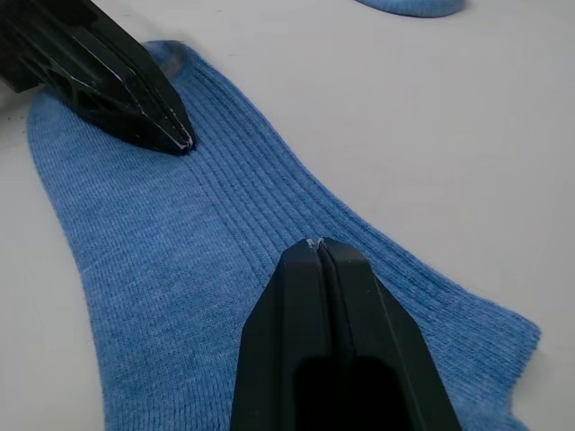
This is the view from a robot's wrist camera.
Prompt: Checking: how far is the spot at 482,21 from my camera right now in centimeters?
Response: 21.6 centimeters

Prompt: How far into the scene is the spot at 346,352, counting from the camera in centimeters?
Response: 5.9 centimeters

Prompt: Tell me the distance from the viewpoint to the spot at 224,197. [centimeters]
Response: 11.5 centimeters

